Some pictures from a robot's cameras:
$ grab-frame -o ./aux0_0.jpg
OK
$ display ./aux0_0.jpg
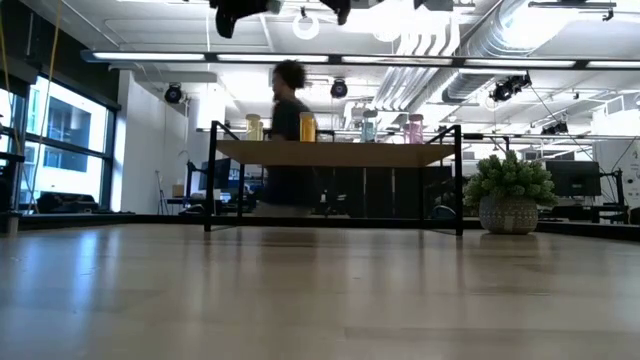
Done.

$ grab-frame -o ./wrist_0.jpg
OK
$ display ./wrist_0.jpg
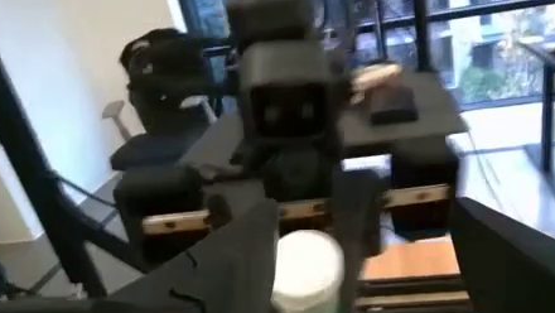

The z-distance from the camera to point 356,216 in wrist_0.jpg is 0.2 m.
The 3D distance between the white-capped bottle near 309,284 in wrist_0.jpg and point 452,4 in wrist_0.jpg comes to 3.7 m.
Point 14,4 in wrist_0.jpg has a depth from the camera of 2.8 m.
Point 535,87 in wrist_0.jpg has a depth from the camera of 3.2 m.
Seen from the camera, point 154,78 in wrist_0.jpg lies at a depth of 2.7 m.
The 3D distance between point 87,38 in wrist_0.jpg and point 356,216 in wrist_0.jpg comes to 3.5 m.
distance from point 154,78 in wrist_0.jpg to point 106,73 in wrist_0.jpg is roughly 0.9 m
